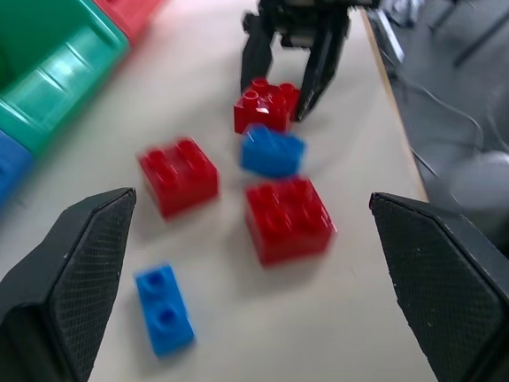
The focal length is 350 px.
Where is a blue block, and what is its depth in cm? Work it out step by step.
Location: (171, 331)
Edge pixels: (149, 270), (176, 350)
Apparent size = sqrt((176 - 149)^2 + (350 - 270)^2) = 84 px
True size: about 3.3 cm
Distance = focal length * true size / apparent size = 350 * 3.3 / 84 = 13.8 cm
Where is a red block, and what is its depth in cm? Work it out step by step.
Location: (287, 218)
Edge pixels: (280, 182), (298, 257)
Apparent size = sqrt((298 - 280)^2 + (257 - 182)^2) = 77 px
True size: about 3.6 cm
Distance = focal length * true size / apparent size = 350 * 3.6 / 77 = 16.4 cm
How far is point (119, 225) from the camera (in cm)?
8.9
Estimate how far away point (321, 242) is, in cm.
15.6
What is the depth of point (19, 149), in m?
0.16
